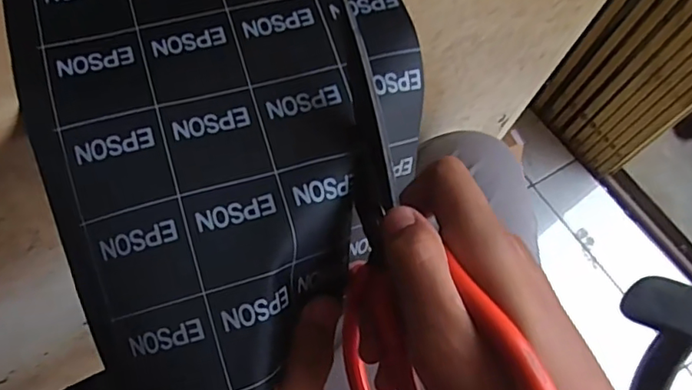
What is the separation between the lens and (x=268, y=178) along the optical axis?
22.5 centimetres

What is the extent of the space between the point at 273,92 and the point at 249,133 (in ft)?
0.070

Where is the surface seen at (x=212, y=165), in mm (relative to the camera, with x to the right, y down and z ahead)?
(-55, -11, 223)

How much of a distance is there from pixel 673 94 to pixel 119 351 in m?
0.981

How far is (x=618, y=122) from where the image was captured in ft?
3.474

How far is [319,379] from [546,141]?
101.9 cm

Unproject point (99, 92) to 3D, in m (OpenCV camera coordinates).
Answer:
(-0.103, -0.042, 0.226)

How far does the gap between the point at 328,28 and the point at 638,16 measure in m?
0.853

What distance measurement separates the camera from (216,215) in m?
0.216

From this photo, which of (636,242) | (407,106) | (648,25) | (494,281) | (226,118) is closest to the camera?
(494,281)

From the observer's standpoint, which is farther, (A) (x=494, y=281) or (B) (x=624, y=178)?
(B) (x=624, y=178)

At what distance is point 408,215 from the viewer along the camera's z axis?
217 mm

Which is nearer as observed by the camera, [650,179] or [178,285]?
[178,285]

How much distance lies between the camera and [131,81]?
0.230 m

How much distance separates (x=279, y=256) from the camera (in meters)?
0.216

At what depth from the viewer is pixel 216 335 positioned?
0.677 feet

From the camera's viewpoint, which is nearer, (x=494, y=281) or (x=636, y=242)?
(x=494, y=281)

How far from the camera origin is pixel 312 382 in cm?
22.2

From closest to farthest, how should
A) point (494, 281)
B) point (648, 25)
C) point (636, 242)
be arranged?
1. point (494, 281)
2. point (648, 25)
3. point (636, 242)

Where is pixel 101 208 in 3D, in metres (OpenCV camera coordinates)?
(-0.098, 0.005, 0.213)

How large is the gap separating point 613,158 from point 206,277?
1056mm

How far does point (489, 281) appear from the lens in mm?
199
